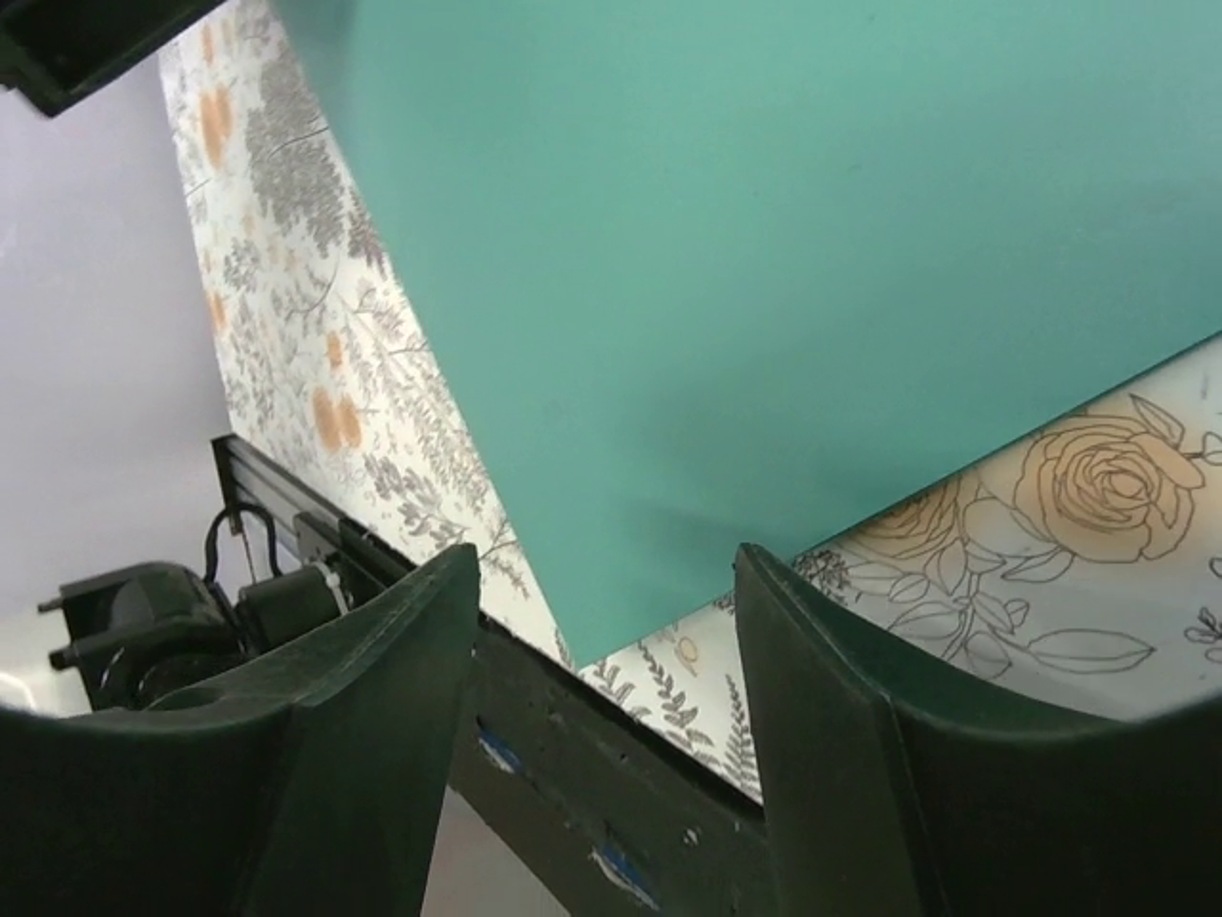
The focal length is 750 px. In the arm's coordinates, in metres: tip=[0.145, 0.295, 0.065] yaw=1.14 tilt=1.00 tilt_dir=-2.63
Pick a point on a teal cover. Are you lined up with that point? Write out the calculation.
Teal cover: at (749, 266)
Going straight down, the gripper lands at: (771, 501)
Error right in the picture ~ -0.010 m
Error up in the picture ~ 0.054 m
Picture right, in the arm's axes = (cos(yaw), sin(yaw)) = (cos(1.14), sin(1.14)) = (0.418, 0.909)
Picture up, in the arm's axes = (-sin(yaw), cos(yaw)) = (-0.909, 0.418)
Move = error right * picture right + error up * picture up = -0.010 * (0.418, 0.909) + 0.054 * (-0.909, 0.418) = (-0.053, 0.013) m
Goal = tip + move = (0.145, 0.295) + (-0.053, 0.013) = (0.092, 0.308) m
Length of the move = sqrt((-0.053)**2 + 0.013**2) = 0.055 m
Lined up (within 0.02 m)? 0.055 >= 0.02, so no
